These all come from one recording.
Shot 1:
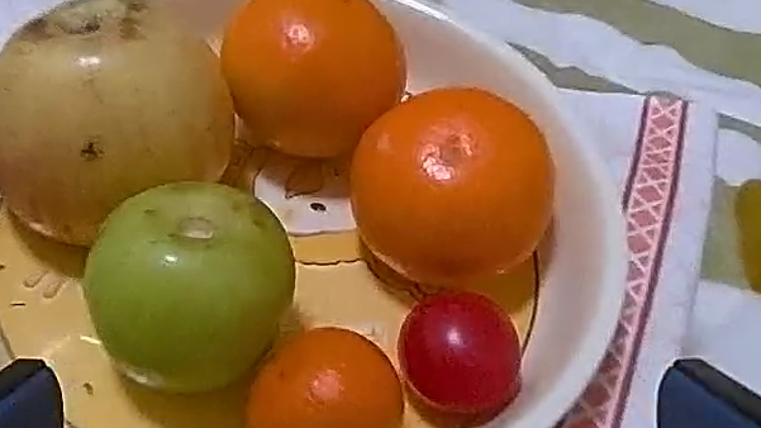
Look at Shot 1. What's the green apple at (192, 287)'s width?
roughly 5.2 cm
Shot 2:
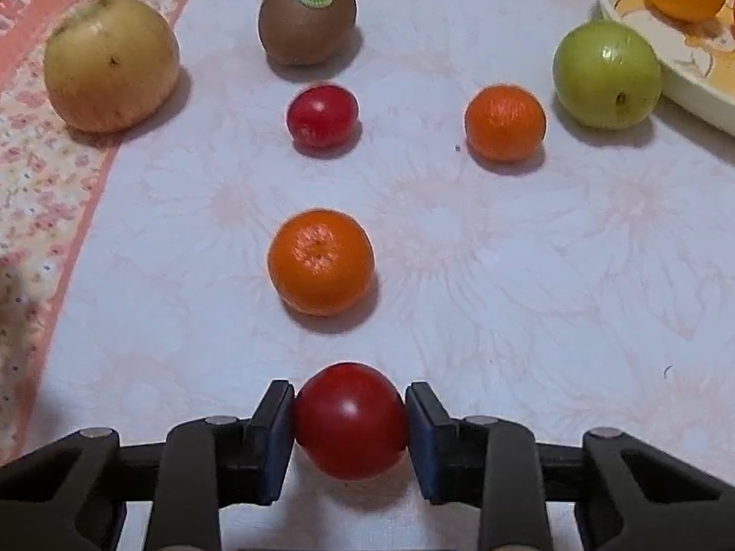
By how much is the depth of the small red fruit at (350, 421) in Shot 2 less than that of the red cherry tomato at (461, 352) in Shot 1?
10.1 cm
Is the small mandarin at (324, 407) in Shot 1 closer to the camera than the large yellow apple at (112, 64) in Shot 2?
yes
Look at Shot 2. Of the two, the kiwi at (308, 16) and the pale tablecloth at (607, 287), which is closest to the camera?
the pale tablecloth
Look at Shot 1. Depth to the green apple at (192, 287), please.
roughly 21.1 cm
